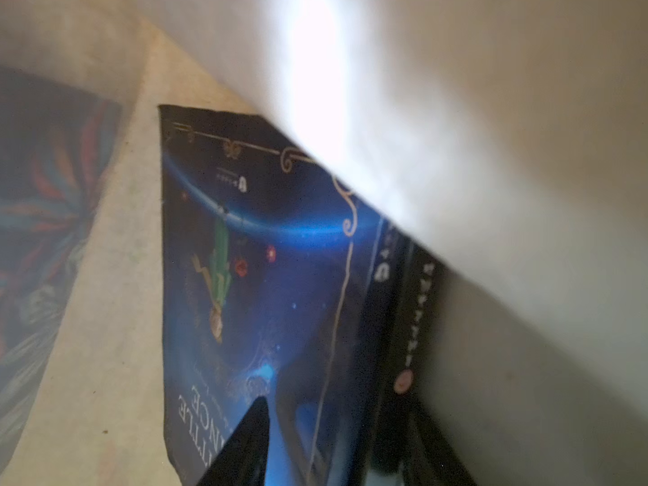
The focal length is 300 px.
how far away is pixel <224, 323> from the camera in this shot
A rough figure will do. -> 12 cm
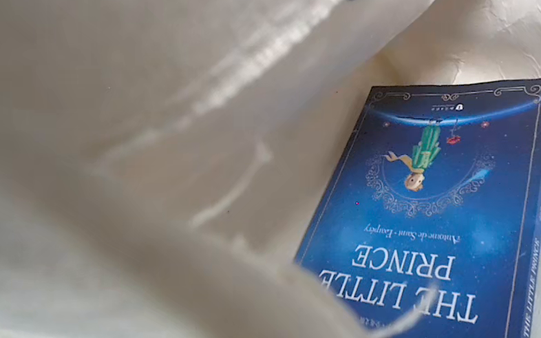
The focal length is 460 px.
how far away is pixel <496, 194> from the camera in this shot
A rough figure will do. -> 25 cm
